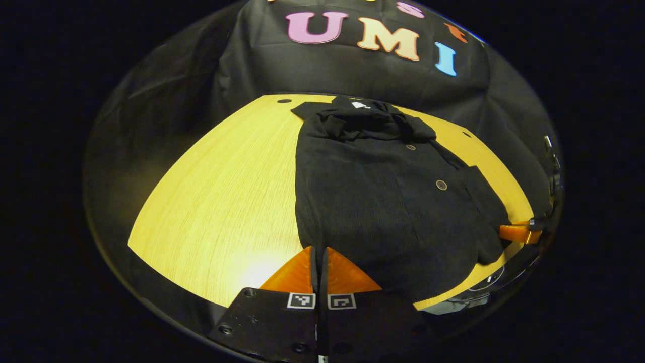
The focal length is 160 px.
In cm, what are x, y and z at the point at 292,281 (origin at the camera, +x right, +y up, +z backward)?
(-1.9, -7.1, -8.3)

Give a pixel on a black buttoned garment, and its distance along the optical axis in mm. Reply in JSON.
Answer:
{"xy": [383, 201], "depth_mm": 177}

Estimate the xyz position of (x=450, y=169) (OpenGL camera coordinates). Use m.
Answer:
(0.252, 0.030, -0.239)

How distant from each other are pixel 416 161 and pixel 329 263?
23.8 centimetres

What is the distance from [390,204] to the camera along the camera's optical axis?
0.574ft

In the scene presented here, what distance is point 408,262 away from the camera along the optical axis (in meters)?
0.12

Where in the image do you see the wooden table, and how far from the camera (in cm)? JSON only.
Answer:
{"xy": [227, 201], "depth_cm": 16.9}

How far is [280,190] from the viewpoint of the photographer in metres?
0.19

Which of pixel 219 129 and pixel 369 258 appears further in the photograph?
pixel 219 129

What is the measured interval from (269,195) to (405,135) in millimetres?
293

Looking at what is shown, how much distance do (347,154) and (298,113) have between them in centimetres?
23.3

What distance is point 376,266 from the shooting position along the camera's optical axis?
0.398ft

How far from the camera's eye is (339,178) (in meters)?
0.20

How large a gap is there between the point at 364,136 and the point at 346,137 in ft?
0.14

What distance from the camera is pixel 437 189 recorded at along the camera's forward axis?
198mm

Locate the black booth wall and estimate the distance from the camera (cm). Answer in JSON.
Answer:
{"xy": [352, 70], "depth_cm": 60.0}

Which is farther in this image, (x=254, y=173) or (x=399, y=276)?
(x=254, y=173)

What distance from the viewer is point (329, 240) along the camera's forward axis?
14.1 centimetres

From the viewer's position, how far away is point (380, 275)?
0.12 meters

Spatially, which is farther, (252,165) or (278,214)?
(252,165)
